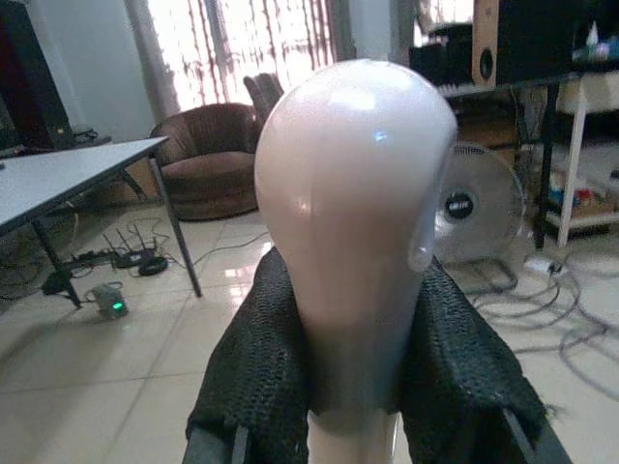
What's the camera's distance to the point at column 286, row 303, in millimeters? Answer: 69
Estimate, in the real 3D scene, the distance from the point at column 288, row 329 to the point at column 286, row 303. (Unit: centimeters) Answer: 0.5
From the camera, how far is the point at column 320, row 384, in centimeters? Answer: 7.2
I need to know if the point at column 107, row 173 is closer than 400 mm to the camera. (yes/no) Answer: No.
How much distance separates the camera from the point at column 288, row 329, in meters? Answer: 0.065
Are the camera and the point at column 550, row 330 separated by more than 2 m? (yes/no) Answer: No.
